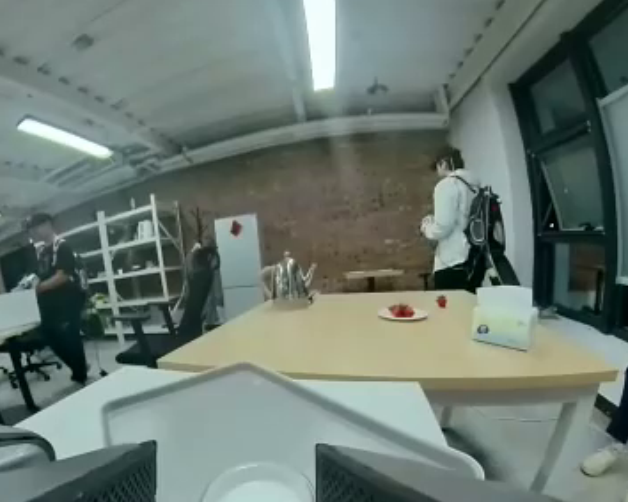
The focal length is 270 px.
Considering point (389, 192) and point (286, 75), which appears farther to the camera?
point (389, 192)

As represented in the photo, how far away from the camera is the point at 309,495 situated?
0.163m

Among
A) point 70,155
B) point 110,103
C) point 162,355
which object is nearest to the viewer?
point 162,355

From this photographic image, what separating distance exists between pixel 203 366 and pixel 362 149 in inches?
142.89

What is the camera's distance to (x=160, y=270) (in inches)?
119.90

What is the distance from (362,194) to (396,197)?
0.432 m

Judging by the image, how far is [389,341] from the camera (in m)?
0.634

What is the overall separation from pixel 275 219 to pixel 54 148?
10.419 feet

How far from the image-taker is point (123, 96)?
2.237 meters

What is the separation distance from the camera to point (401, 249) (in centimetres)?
359.6

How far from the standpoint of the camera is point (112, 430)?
0.214 m

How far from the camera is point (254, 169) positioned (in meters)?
3.693

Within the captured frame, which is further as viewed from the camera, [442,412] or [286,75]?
[286,75]

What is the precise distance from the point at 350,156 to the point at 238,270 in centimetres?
206.3

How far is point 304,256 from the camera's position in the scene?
143.44 inches

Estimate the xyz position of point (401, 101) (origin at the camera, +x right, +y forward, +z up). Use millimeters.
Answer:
(1181, 3492, 1926)

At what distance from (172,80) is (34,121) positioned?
1350 millimetres

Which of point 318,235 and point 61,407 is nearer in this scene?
point 61,407

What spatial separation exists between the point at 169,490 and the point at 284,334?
584 millimetres

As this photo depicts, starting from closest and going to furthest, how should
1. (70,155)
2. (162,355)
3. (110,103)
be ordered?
(162,355) < (110,103) < (70,155)

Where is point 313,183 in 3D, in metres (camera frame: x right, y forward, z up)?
(0.002, 3.660, 0.886)

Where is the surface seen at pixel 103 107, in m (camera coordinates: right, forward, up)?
(-2.009, 2.179, 1.646)

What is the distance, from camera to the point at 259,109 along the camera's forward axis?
3.263 m
